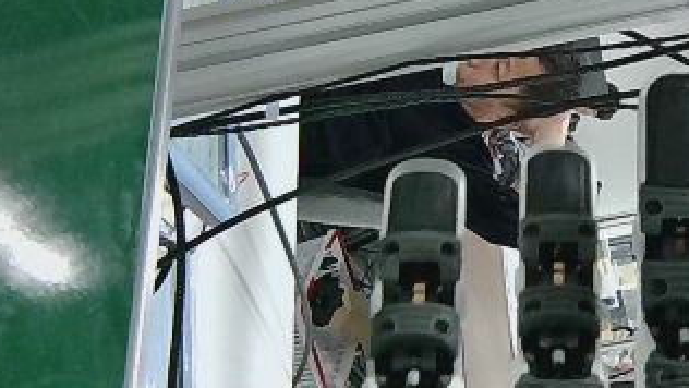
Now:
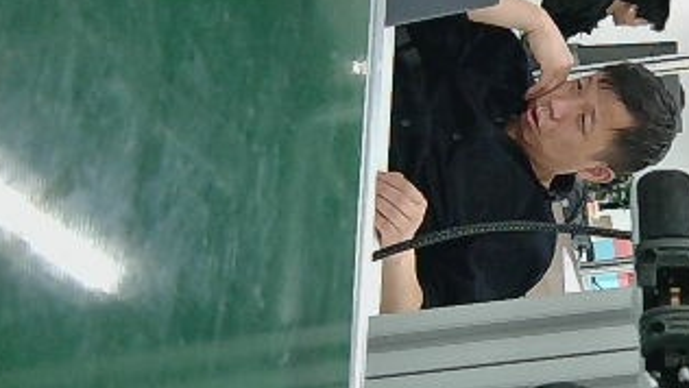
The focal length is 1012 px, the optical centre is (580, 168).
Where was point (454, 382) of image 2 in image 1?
[287, 35]
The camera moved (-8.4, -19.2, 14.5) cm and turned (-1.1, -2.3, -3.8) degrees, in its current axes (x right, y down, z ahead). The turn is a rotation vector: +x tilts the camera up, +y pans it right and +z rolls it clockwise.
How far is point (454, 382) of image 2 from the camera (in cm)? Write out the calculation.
Same point in image 1: (287, 35)
Lens distortion: small
Without the rotation = (287, 35) rotated by (1.1, 2.3, 3.8) degrees = (340, -1)
Parallax in y = -1 − 382 = -383 px
Pixels from centre = -1 − 168 = -169 px
Depth = (focal length × move down − pixels from centre × move ahead) / parallax = (1012 × (-19.2) − (-169) × 14.5) / (-383) = (-19430.4 − (-2450.5)) / (-383) = -16979.9 / (-383) = 44.3 cm
